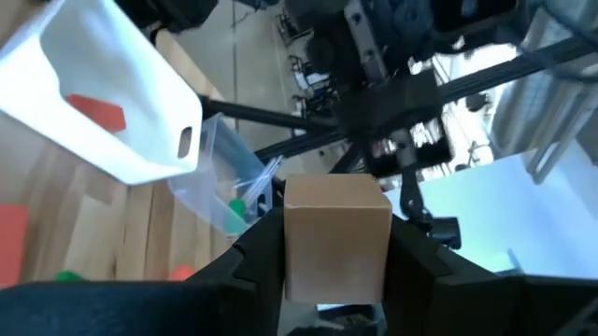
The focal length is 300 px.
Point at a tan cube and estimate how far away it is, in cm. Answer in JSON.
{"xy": [337, 205], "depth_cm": 8.4}
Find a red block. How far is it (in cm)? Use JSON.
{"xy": [17, 210], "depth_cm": 24.1}
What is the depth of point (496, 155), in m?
3.226
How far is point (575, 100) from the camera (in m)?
2.620
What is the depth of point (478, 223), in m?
3.110
